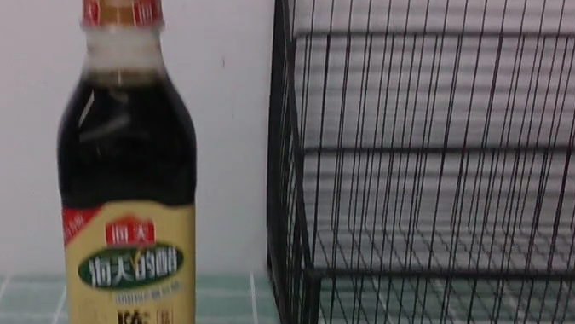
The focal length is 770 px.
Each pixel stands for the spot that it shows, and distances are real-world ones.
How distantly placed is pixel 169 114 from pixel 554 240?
1.419 ft

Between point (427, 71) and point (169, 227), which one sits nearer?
point (169, 227)

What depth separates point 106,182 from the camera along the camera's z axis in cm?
30.2

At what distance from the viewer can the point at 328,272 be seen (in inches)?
15.26

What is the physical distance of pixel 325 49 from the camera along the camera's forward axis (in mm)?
567

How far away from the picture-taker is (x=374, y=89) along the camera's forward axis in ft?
1.931

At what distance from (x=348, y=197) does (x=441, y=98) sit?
0.102 meters

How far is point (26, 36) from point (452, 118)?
0.321 meters

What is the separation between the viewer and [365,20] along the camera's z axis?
22.54 inches

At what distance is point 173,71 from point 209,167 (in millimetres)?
80

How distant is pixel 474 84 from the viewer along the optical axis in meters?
0.601

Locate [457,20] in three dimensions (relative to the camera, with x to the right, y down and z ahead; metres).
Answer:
(0.121, -0.101, 0.583)

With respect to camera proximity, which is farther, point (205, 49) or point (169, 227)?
point (205, 49)

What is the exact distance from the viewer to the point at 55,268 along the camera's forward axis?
0.601 m

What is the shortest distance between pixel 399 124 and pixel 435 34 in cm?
7.0

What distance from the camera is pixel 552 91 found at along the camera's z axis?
61.2cm

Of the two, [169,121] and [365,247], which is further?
[365,247]

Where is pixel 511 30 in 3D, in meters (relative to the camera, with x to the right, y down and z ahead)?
(0.160, -0.094, 0.592)

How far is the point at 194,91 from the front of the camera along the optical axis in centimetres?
56.8

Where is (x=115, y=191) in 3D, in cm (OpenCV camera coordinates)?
(-6.9, 1.2, 30.4)

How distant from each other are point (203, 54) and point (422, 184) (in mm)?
204
